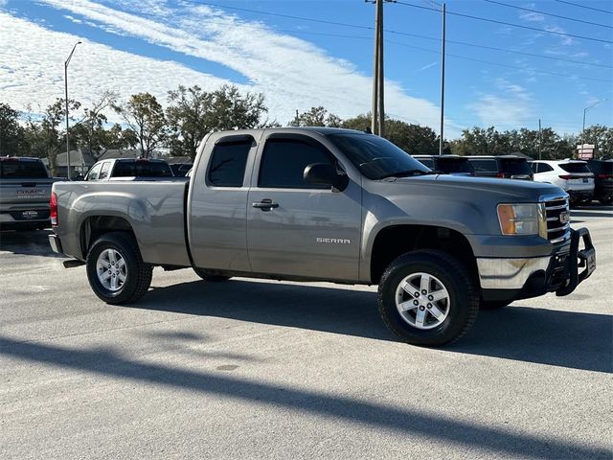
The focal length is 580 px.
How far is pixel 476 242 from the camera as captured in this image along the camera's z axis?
4.93 meters

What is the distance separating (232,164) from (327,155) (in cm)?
112

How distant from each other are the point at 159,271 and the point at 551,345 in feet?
21.0

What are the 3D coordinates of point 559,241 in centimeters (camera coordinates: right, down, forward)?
(229, 11, 526)

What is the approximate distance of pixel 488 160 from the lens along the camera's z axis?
19.9 m

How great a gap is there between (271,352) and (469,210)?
6.88 ft

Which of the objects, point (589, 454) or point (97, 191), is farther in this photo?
point (97, 191)

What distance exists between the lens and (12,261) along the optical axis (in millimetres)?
10734

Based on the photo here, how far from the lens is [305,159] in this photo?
589 cm

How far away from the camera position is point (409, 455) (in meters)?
3.24

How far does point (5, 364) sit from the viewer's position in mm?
4867

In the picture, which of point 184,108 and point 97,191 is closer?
point 97,191

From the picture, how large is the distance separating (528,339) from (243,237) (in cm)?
292

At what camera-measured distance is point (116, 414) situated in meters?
3.82

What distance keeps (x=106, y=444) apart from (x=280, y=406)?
1121 millimetres

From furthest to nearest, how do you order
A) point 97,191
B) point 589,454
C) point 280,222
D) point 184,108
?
point 184,108, point 97,191, point 280,222, point 589,454

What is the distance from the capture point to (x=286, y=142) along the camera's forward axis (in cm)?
601

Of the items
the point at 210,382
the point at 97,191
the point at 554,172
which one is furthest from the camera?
the point at 554,172

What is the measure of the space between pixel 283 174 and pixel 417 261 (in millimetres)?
1669

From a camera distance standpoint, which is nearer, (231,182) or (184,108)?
(231,182)

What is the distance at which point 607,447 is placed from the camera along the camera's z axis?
333 centimetres

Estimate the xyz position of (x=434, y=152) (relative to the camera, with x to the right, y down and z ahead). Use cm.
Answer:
(1731, -1044, 7894)

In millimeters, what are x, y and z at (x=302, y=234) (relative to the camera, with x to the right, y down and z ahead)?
(-42, 42, 5641)
